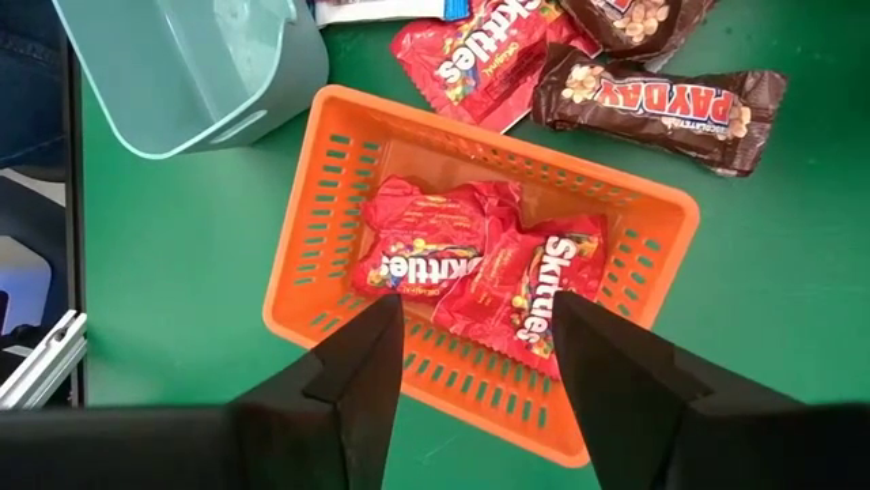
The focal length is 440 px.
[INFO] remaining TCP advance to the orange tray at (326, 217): 107 millimetres
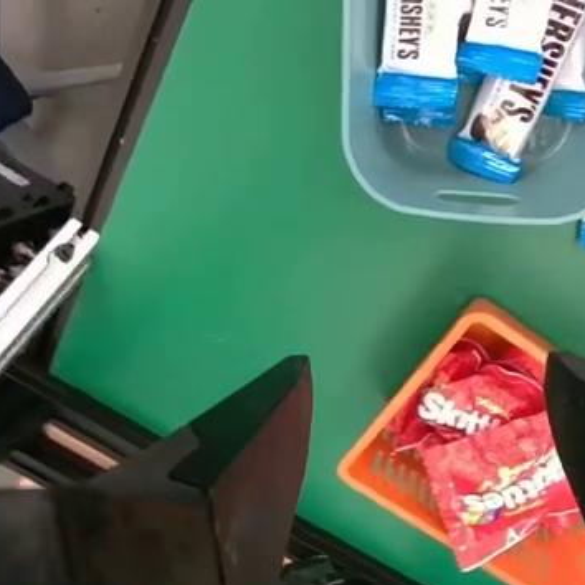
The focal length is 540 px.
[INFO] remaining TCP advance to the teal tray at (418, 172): 146 millimetres
